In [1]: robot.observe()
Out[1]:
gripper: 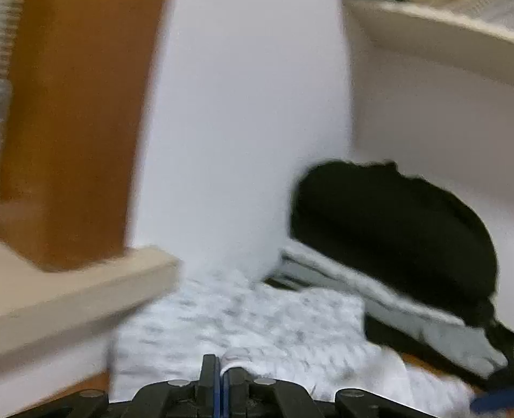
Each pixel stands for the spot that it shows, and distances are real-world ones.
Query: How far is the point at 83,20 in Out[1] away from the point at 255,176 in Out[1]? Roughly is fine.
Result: A string stretched from the point at 83,20 in Out[1] to the point at 255,176 in Out[1] would measure 28 centimeters.
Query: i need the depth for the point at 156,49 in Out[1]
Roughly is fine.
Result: From the lens, the point at 156,49 in Out[1] is about 26 centimeters away.
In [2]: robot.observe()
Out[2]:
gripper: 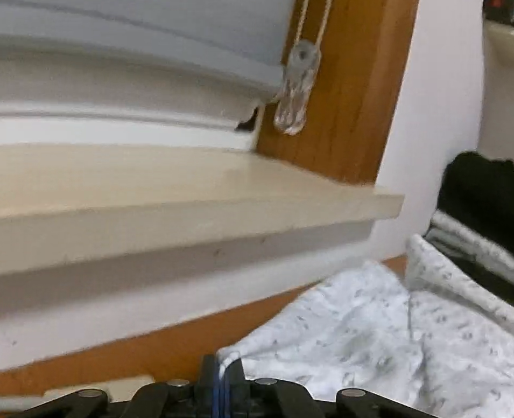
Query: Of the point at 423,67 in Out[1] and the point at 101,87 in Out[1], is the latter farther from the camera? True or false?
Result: false
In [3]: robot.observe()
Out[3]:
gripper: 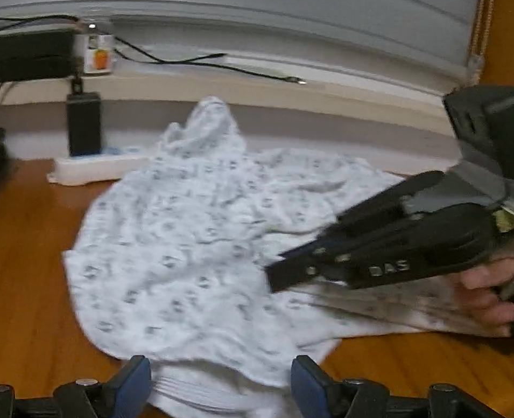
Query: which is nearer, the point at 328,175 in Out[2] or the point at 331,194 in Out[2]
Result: Weighing the point at 328,175 in Out[2] against the point at 331,194 in Out[2] for camera distance, the nearer is the point at 331,194 in Out[2].
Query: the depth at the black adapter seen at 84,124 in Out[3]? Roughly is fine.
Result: The distance between the camera and the black adapter seen at 84,124 in Out[3] comes out to 40 centimeters.
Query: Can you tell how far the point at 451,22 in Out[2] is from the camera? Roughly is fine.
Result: Seen from the camera, the point at 451,22 in Out[2] lies at a depth of 49 centimeters.
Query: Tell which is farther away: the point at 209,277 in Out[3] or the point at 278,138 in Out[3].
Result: Ranking the point at 209,277 in Out[3] and the point at 278,138 in Out[3] by depth, the farther comes out as the point at 278,138 in Out[3].
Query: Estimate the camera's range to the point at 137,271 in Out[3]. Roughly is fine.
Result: Judging by eye, the point at 137,271 in Out[3] is 26 centimeters from the camera.
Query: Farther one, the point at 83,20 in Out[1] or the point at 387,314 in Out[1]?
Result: Of the point at 83,20 in Out[1] and the point at 387,314 in Out[1], the camera is farther from the point at 387,314 in Out[1].
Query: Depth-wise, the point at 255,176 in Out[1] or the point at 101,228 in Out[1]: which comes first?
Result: For the point at 255,176 in Out[1] versus the point at 101,228 in Out[1], closer to the camera is the point at 101,228 in Out[1].
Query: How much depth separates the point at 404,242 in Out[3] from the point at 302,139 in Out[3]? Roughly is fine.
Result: Taking the point at 404,242 in Out[3] as the reference, the point at 302,139 in Out[3] is farther away by 37 centimeters.
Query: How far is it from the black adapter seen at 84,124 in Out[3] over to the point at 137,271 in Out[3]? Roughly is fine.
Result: A string stretched from the black adapter seen at 84,124 in Out[3] to the point at 137,271 in Out[3] would measure 22 centimeters.
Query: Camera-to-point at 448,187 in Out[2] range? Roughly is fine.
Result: The distance between the camera and the point at 448,187 in Out[2] comes out to 67 centimeters.
